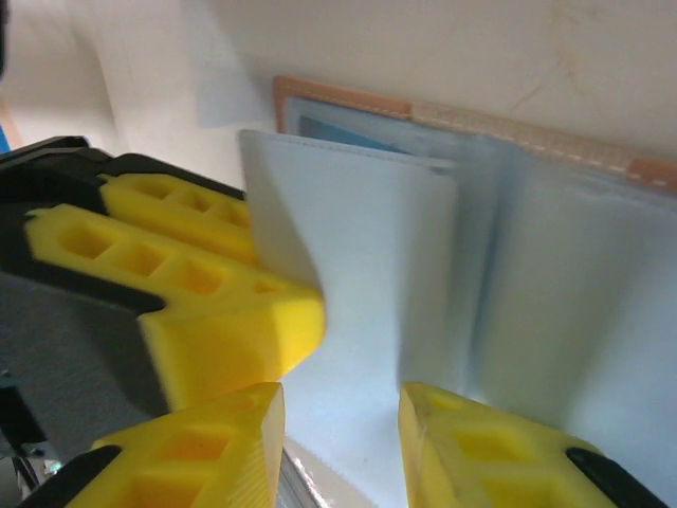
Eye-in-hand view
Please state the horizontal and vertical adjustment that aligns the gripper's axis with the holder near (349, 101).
0.001 meters right, 0.060 meters up.
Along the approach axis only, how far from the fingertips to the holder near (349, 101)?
About 0.040 meters.
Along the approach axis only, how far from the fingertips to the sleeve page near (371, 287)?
About 0.007 meters.
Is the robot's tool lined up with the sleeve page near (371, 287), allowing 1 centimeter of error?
No.
